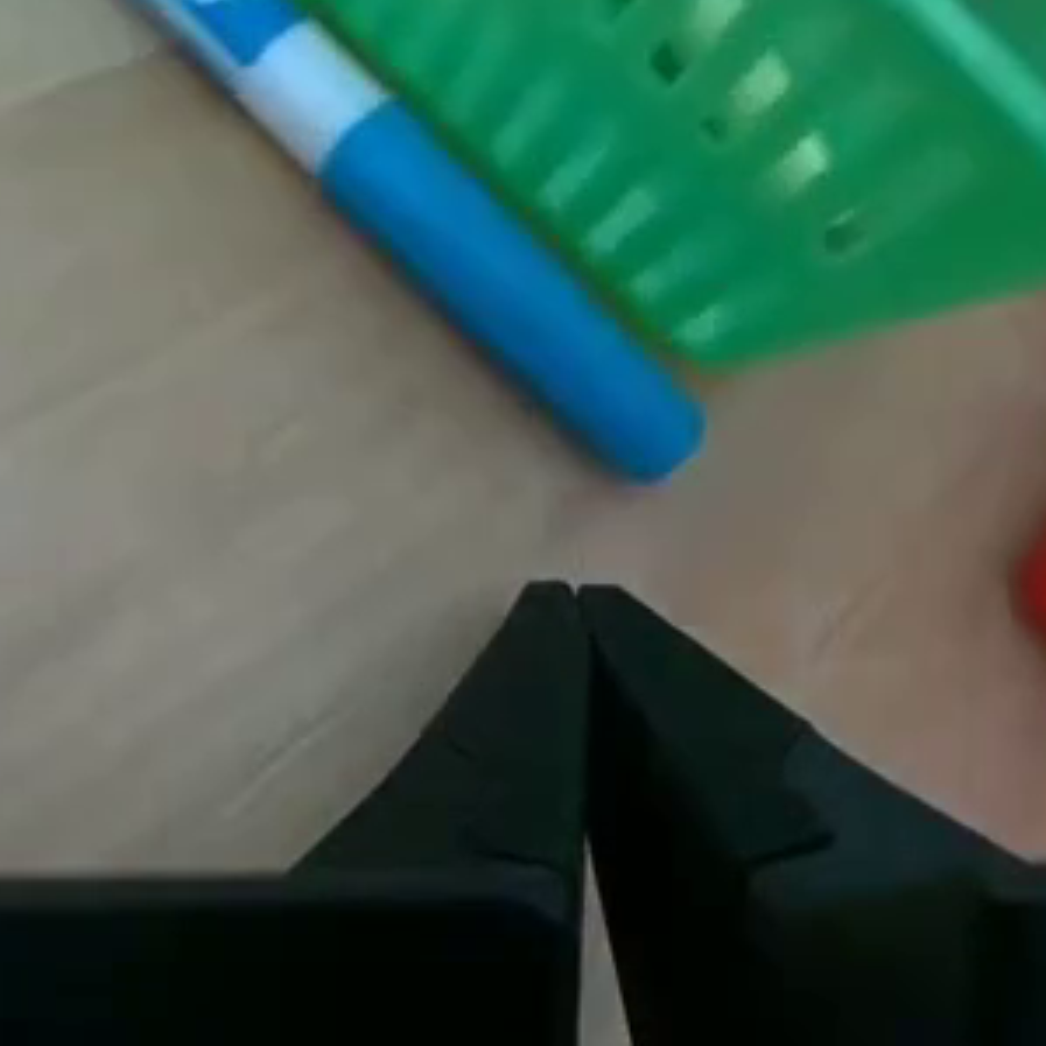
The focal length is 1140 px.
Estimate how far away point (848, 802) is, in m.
0.065
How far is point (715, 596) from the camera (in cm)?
12.3
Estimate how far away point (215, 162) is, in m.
0.116
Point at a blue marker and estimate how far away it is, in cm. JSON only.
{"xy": [404, 190], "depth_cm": 11.5}
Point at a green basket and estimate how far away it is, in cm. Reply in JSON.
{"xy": [862, 47], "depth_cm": 8.2}
